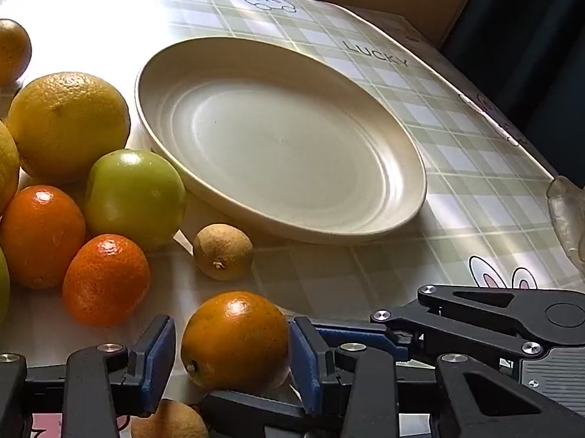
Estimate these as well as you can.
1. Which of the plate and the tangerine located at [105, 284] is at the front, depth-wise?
The tangerine.
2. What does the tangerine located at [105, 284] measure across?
Approx. 3.0 centimeters.
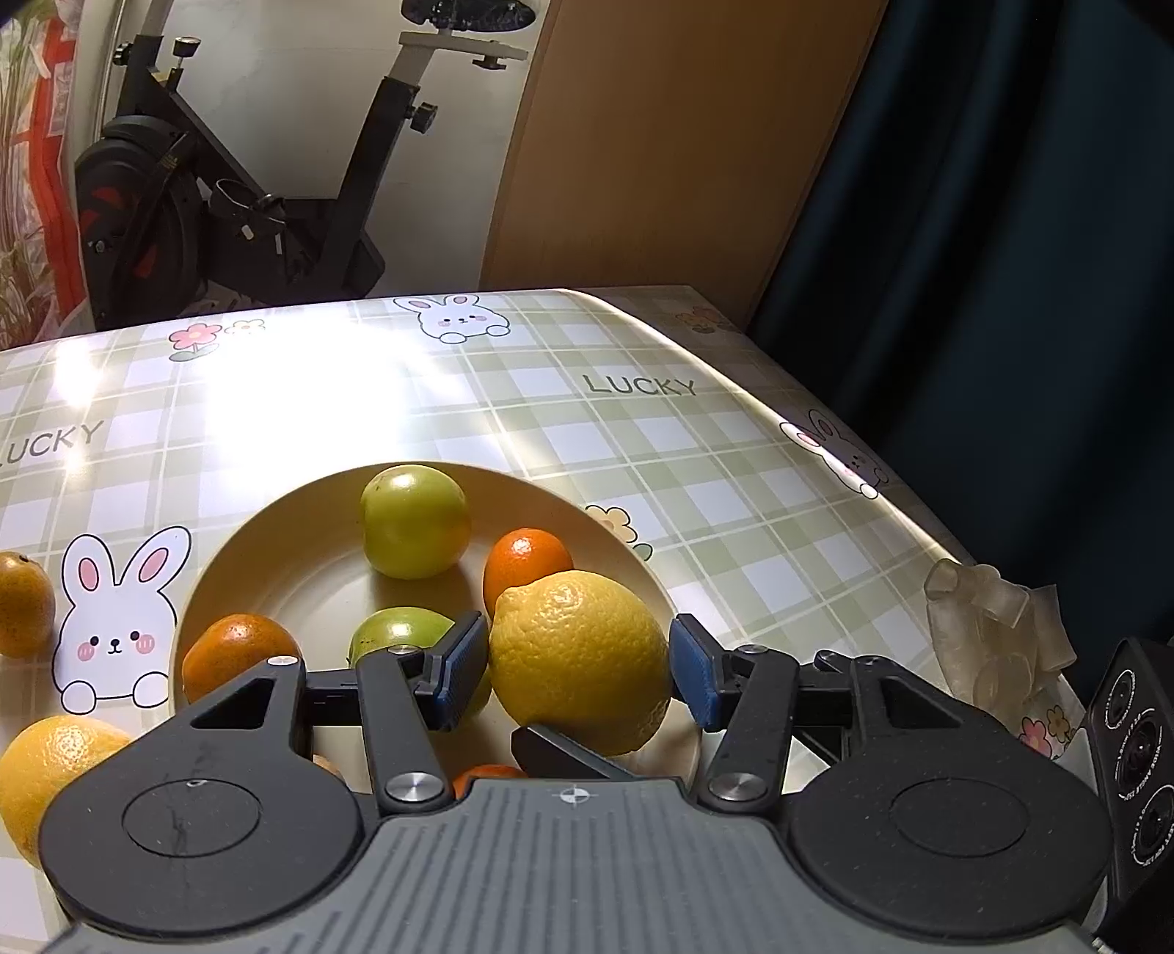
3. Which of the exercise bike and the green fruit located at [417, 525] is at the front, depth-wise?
The green fruit.
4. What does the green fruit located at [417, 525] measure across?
Approx. 4.3 centimeters.
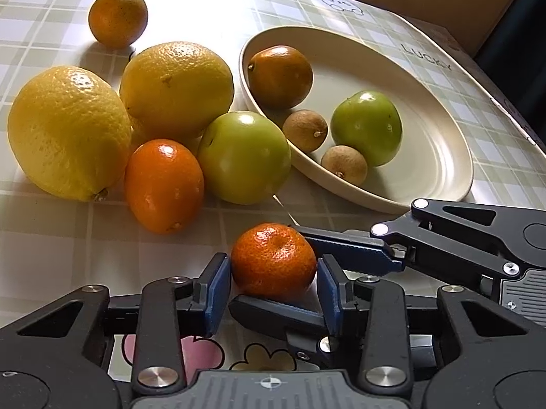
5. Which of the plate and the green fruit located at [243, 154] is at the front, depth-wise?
The green fruit.
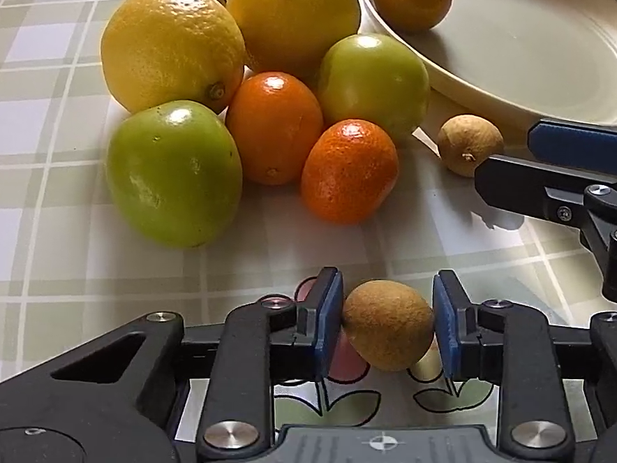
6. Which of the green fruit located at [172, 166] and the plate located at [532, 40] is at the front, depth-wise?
The green fruit.
